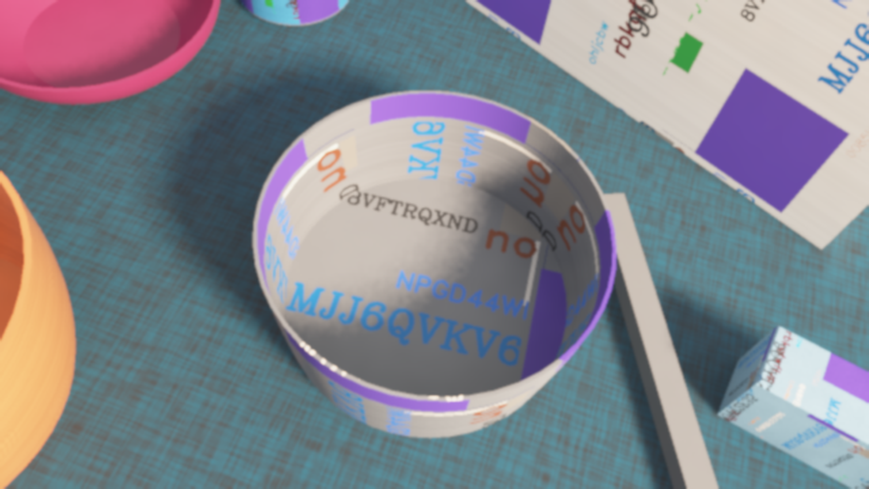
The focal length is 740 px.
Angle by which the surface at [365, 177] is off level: 84°
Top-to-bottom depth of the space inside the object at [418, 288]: 5.4 cm
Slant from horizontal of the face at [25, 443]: 78°
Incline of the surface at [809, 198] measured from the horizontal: 90°
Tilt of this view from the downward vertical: 31°
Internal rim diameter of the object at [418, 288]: 13.3 cm
